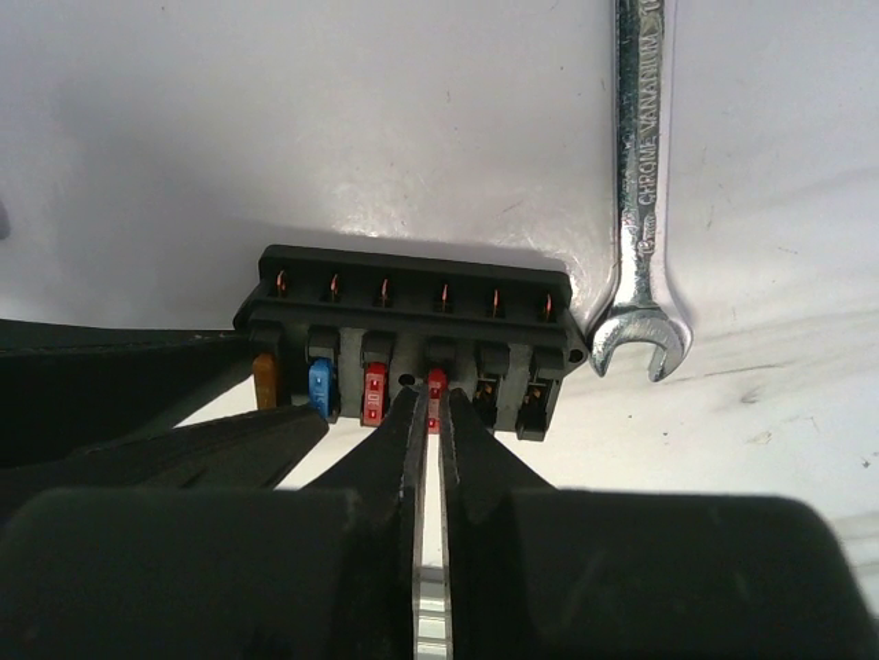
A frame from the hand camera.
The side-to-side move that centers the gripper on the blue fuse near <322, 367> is 2.8 centimeters left.
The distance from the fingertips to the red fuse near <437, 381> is 0.6 centimeters.
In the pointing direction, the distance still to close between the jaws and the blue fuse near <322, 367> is 0.8 centimeters.
